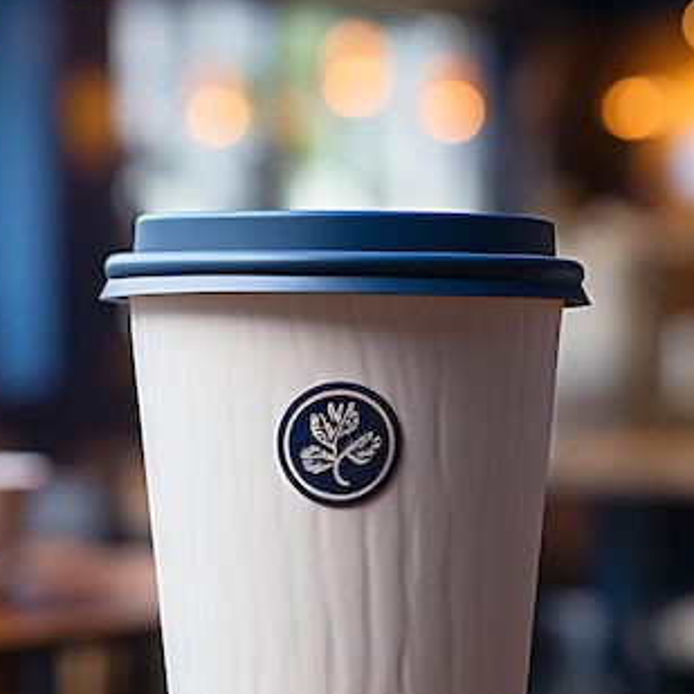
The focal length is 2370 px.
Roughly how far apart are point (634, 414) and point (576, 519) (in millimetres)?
875

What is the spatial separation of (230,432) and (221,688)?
0.10 meters

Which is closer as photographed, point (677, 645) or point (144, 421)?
point (144, 421)

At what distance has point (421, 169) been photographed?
35.4 ft

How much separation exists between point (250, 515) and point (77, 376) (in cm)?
737

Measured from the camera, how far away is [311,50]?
993 centimetres

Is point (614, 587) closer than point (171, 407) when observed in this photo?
No

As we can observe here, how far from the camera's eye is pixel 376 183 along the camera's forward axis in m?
10.4

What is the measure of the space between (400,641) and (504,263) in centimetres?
14

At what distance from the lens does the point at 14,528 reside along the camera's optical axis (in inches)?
112

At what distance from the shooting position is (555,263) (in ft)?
2.93

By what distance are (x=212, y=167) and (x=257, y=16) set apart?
29.3 inches

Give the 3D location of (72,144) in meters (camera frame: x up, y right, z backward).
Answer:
(0.70, -0.95, -8.24)

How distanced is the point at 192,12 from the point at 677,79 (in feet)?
11.9

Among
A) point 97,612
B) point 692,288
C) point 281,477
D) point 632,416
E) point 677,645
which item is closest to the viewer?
point 281,477

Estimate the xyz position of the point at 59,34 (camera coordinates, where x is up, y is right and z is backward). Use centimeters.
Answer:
(107, -99, -818)

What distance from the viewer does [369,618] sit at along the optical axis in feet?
2.83

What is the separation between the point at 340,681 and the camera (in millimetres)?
865

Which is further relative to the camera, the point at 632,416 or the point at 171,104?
the point at 171,104

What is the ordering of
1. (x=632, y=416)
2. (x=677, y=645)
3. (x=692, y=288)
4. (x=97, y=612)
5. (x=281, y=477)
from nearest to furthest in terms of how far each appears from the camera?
(x=281, y=477) → (x=97, y=612) → (x=677, y=645) → (x=632, y=416) → (x=692, y=288)

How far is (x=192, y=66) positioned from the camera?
914cm

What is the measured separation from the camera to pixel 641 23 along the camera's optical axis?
1179 centimetres

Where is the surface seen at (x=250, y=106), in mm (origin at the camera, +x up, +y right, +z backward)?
(954, -383, -9449)
